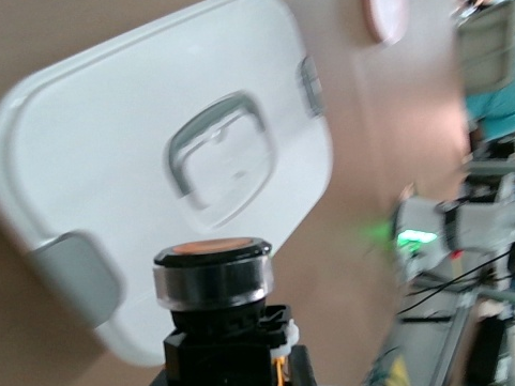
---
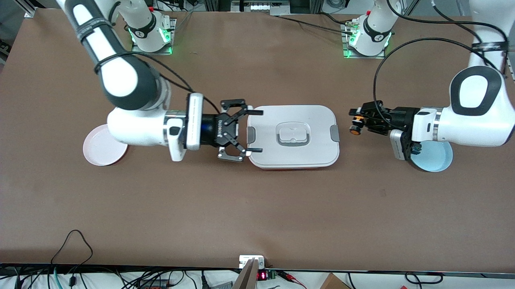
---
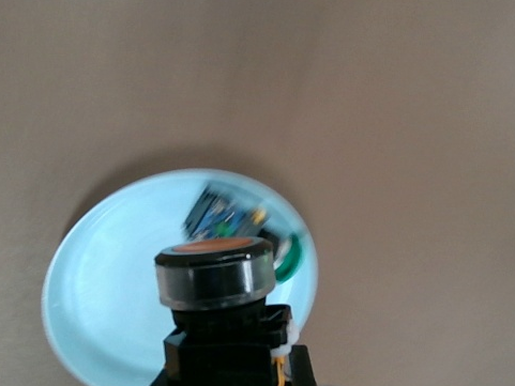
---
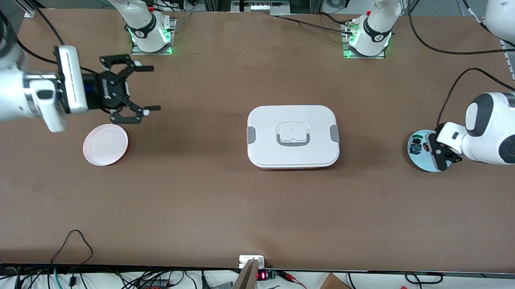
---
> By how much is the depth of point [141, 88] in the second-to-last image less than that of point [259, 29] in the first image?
0.154 m
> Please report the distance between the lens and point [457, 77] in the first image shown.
1.446 m
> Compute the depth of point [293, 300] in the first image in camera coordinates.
0.714 m
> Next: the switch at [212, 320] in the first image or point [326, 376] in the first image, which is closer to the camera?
The switch at [212, 320] in the first image
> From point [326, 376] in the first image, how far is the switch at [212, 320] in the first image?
0.781 m
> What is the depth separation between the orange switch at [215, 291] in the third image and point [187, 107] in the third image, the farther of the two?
0.149 m
